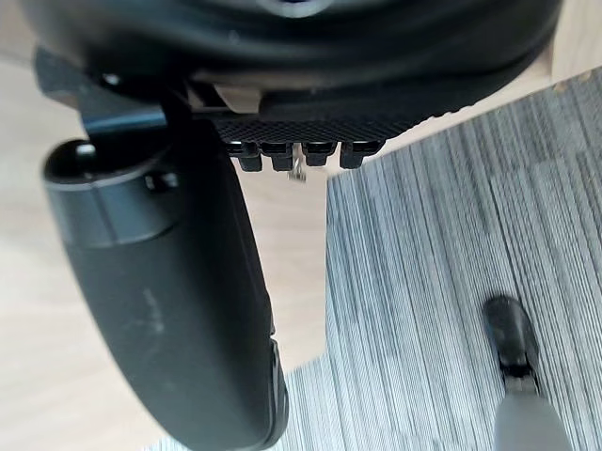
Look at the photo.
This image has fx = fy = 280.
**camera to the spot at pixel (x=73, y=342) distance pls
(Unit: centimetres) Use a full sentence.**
The spot at pixel (x=73, y=342) has a depth from the camera of 29.7 cm.

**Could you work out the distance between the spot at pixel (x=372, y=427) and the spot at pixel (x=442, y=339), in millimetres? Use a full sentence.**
In the real scene, the spot at pixel (x=372, y=427) and the spot at pixel (x=442, y=339) are separated by 273 mm, point to point.

